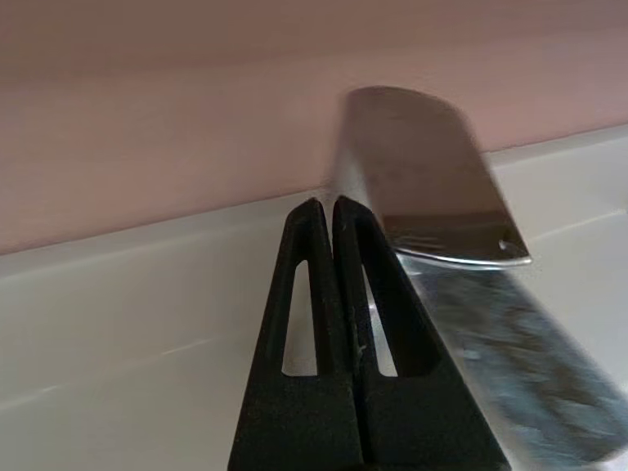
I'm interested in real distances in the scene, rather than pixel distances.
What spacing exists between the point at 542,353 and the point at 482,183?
0.051 meters

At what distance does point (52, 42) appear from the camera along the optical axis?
19.3 cm

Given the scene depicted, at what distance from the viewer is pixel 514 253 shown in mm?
133

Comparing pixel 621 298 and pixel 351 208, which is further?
pixel 621 298

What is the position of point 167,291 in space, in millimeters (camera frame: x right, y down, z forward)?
(-78, 30, 277)

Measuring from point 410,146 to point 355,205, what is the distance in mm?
48

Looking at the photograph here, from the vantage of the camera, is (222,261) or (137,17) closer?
(137,17)

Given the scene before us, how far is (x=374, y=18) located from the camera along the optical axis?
0.835ft

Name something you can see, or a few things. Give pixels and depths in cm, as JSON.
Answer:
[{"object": "faucet lever", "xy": [428, 176], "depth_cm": 15.3}]

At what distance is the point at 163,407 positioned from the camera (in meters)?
0.273

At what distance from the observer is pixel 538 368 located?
0.151m

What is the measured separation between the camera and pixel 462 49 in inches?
11.52

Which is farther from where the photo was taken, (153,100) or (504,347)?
(153,100)

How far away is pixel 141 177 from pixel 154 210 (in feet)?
0.070

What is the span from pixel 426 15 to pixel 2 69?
194mm

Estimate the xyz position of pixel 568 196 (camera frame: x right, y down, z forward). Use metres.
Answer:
(0.183, -0.028, 0.395)

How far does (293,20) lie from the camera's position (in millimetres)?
235

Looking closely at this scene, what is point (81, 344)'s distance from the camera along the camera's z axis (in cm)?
26.8
